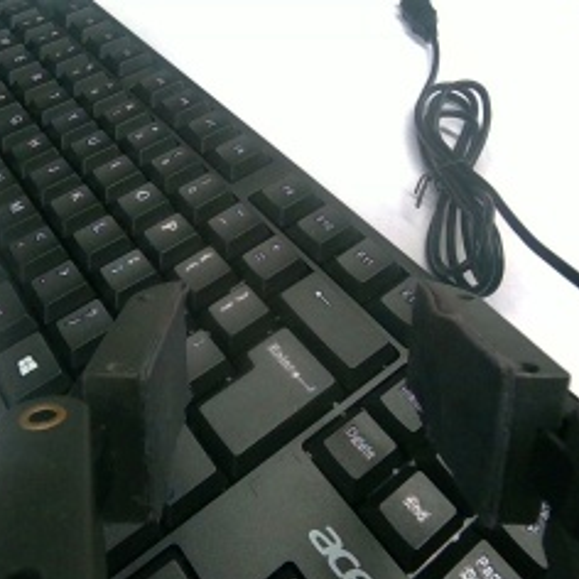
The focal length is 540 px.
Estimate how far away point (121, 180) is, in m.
0.189
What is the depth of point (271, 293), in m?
0.160
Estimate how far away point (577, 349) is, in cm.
16.9
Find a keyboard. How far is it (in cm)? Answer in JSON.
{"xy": [84, 187], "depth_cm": 18.8}
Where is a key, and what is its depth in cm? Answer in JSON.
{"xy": [327, 315], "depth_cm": 15.2}
